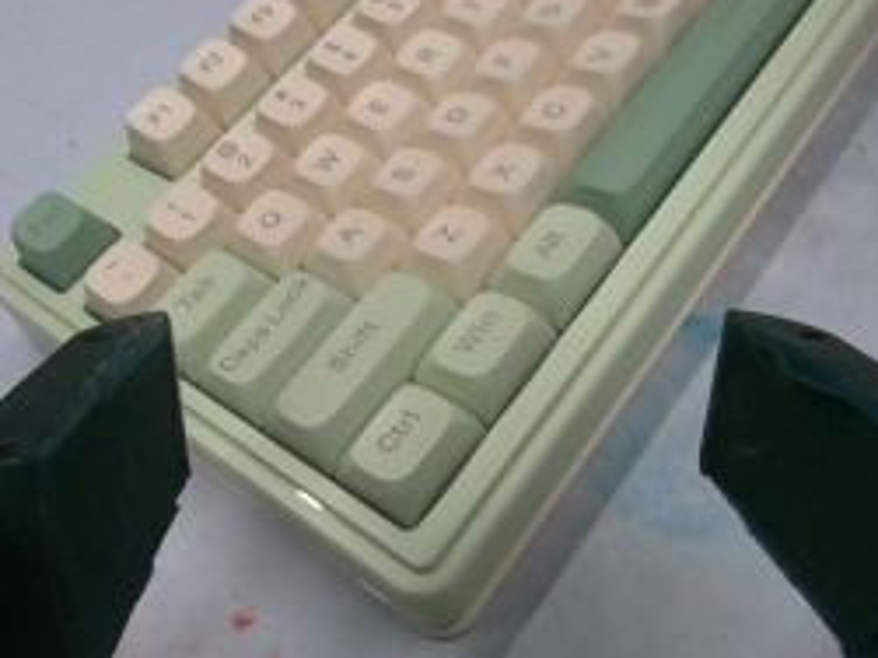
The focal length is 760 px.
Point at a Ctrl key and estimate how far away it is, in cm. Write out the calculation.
Position in the image: (404, 428)
Endpoints: (370, 501), (450, 399)
Apparent size = √((450 - 370)² + (501 - 399)²) = 130 px
Actual size ≈ 2.2 cm
Depth = focal length × actual size / apparent size = 760 × 2.2 / 130 = 12.9 cm
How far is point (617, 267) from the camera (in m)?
0.146
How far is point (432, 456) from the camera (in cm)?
12.9
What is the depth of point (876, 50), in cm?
18.3
